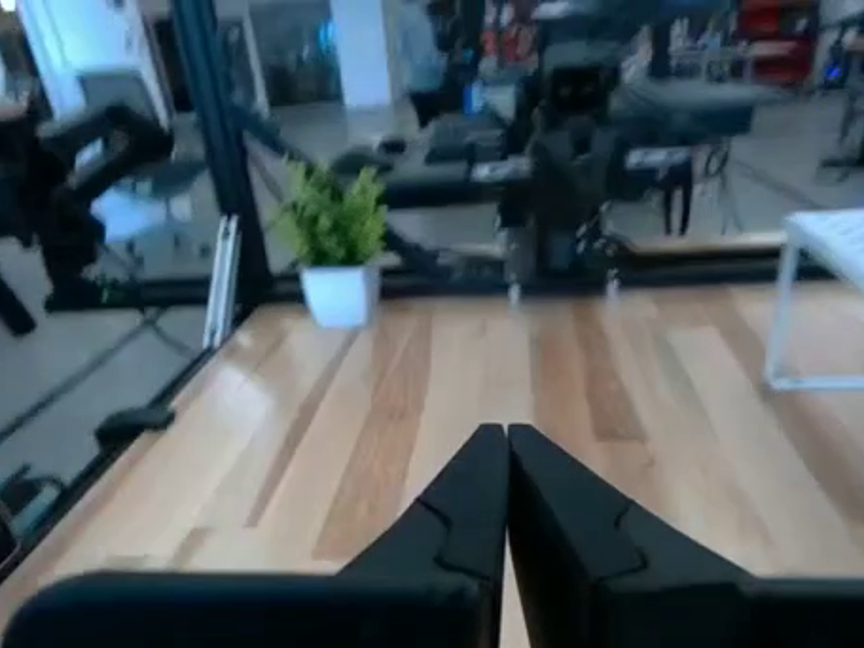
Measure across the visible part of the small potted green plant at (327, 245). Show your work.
Real span ≈ 15.1 cm
Edge pixels: (321, 324), (333, 179)
Span in pixels = sqrt((333 - 321)^2 + (324 - 179)^2) = 145 px
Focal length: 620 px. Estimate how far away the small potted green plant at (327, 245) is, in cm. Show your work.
Depth = focal length * real span / span in pixels = 620 * 15.1 / 145 = 64.6 cm
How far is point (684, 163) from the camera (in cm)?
49.5
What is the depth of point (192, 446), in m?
0.478
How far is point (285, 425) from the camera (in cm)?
49.6
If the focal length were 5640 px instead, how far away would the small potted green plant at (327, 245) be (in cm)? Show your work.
Depth = focal length * real span / span in pixels = 5640 * 15.1 / 145 = 587.3 cm
